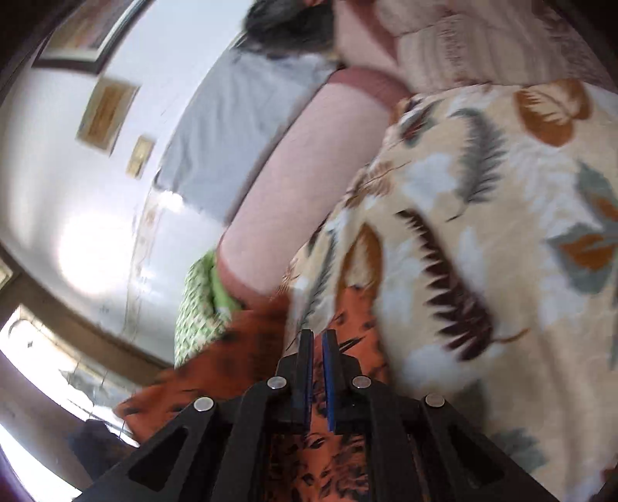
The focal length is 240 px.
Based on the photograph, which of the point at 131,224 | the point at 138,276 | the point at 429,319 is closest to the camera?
the point at 429,319

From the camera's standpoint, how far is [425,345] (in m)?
0.162

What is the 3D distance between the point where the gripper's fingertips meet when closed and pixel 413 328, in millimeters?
98

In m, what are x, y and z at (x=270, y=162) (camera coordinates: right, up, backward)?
(-0.107, 0.277, -0.552)

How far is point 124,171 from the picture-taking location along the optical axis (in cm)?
68.1

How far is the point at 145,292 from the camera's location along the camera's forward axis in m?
0.992

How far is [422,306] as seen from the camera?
0.185 m

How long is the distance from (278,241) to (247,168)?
0.796ft

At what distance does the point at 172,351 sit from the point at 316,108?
141.3cm

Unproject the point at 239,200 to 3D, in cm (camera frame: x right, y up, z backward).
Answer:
(-21.9, 21.4, -66.7)

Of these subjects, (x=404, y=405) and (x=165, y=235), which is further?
(x=165, y=235)

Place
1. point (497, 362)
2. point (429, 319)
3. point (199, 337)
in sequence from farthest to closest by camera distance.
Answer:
point (199, 337)
point (429, 319)
point (497, 362)

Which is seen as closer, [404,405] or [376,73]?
[404,405]

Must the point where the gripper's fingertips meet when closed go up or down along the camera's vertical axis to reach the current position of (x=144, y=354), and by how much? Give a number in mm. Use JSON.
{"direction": "down", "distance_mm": 435}

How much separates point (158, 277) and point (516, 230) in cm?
121.0

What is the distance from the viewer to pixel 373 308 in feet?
0.792

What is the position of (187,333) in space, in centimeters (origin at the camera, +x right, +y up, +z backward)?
(-41.8, -20.4, -70.1)

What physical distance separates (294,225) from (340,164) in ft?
0.599

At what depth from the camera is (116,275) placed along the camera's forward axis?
36.37 inches

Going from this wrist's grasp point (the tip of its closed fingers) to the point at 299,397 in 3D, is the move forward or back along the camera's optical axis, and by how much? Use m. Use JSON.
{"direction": "back", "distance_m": 0.056}

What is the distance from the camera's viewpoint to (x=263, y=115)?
0.540 meters

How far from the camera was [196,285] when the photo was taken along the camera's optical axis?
2.439 feet

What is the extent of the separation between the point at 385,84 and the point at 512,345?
56.7 centimetres

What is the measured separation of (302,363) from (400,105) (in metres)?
0.530

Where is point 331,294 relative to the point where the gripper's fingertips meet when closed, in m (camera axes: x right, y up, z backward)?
(0.024, 0.006, -0.209)

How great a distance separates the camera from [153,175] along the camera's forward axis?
2.340ft
